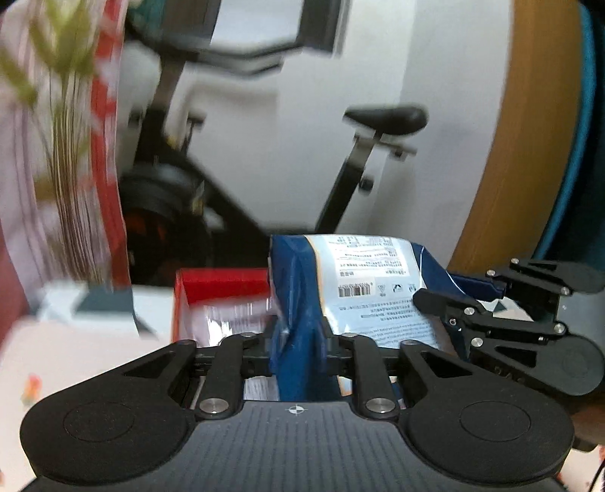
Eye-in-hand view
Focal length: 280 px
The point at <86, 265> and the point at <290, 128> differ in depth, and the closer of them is the point at <86, 265>.
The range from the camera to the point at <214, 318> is 249 mm.
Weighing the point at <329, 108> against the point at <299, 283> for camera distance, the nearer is the point at <299, 283>.
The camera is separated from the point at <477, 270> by 645 mm.
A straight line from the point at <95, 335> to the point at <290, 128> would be 914 mm long.
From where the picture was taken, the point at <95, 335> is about 300 mm away.
